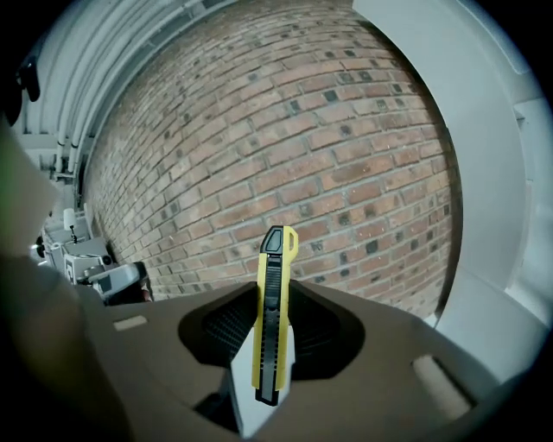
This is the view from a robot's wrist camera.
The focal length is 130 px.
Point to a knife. (273, 319)
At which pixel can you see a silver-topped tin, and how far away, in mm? not found
